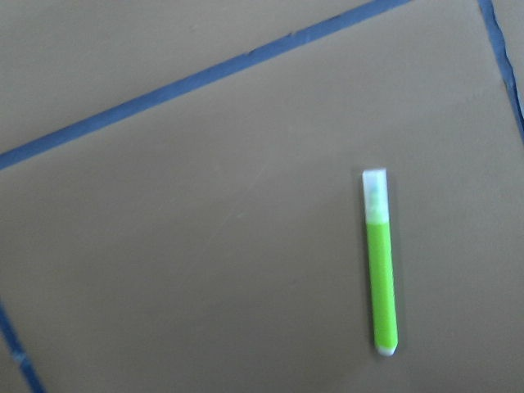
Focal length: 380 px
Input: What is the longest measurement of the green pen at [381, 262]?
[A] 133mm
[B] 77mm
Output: A
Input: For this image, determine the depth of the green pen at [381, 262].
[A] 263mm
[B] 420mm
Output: A
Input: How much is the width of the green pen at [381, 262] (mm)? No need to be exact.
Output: 16mm
